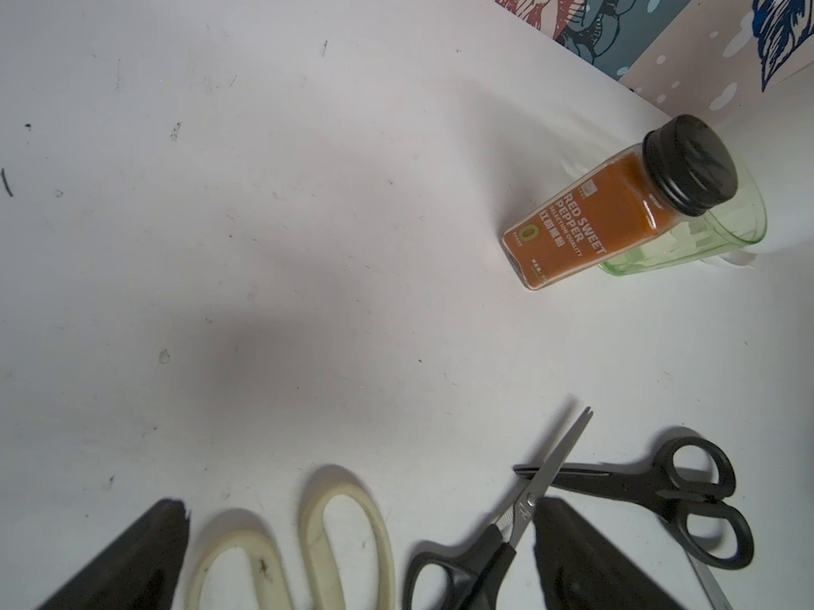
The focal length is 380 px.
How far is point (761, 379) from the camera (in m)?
0.322
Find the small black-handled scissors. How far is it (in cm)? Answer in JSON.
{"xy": [670, 494], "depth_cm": 23.6}
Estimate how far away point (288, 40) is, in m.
0.245
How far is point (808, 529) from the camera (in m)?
0.288
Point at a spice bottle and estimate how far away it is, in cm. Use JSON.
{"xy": [670, 175], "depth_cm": 16.8}
